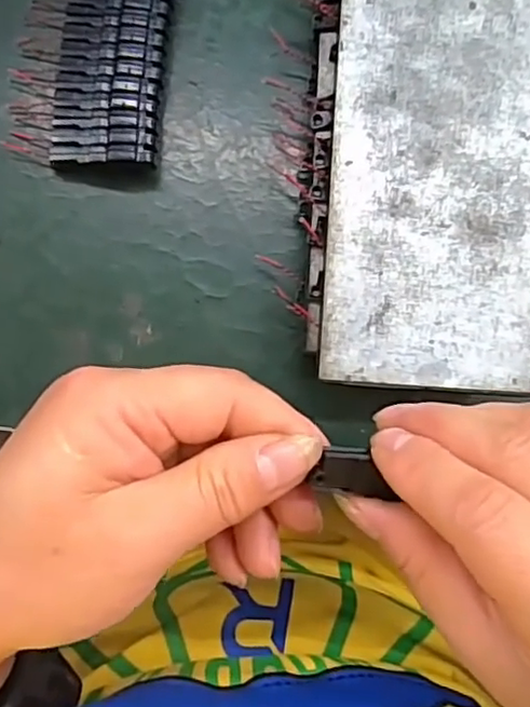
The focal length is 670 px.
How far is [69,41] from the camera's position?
9.72 inches

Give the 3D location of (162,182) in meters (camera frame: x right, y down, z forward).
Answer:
(-0.039, -0.066, 0.257)

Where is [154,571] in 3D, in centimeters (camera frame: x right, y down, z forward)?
(-2.9, 5.7, 17.7)

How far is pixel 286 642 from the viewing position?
284 mm

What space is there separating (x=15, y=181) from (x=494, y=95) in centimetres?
18.0

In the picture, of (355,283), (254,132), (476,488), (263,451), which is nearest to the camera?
(476,488)

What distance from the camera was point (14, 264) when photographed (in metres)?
0.248

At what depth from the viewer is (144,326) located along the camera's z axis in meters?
0.254

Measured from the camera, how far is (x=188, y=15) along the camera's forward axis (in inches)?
10.30

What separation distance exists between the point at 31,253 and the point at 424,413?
0.506 ft

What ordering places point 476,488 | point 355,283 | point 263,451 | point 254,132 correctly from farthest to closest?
point 254,132 > point 355,283 > point 263,451 > point 476,488

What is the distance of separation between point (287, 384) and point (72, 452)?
102 mm

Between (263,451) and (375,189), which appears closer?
(263,451)

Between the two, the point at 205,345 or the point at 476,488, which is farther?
the point at 205,345

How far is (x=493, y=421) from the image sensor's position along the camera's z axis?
0.594 feet

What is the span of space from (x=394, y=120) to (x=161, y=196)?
91mm

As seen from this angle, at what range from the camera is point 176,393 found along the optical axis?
182 mm

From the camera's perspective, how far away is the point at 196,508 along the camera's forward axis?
178 mm

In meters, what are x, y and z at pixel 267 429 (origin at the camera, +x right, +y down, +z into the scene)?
(0.001, 0.021, 0.190)

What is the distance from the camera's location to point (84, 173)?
253mm

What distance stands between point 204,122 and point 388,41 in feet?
0.245

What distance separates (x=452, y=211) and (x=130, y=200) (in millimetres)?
120

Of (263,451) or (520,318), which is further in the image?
(520,318)
